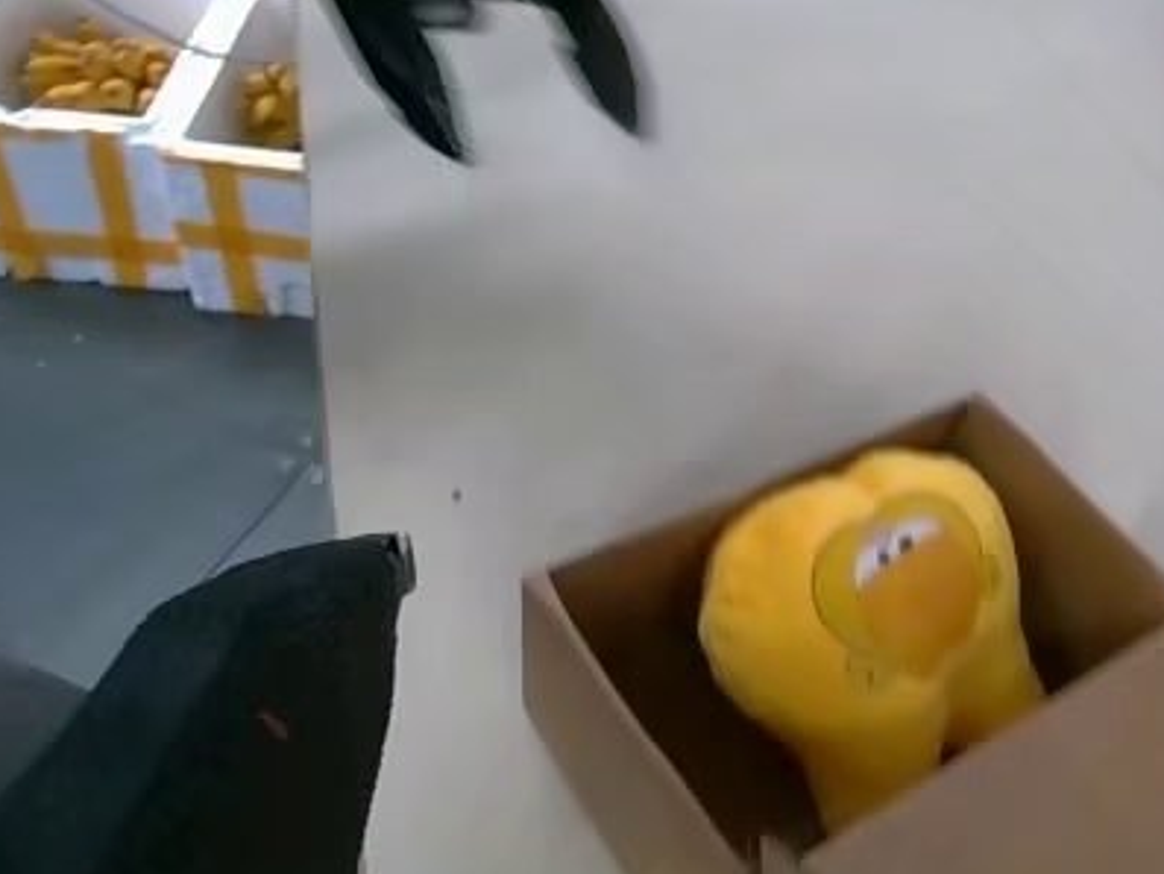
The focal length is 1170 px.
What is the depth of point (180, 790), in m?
0.061
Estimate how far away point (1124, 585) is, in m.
0.300
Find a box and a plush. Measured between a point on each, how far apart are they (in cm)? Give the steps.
Box: at (27, 192), depth ~ 130.4 cm
Plush: at (860, 596), depth ~ 26.6 cm
Difference in the image plane ~ 90.5 cm
Depth difference = 130.4 - 26.6 = 103.8 cm
Straight-line distance = sqrt(difference in the image plane**2 + depth difference**2) = sqrt(90.5**2 + 103.8**2) = 137.7 cm
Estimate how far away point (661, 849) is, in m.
0.253
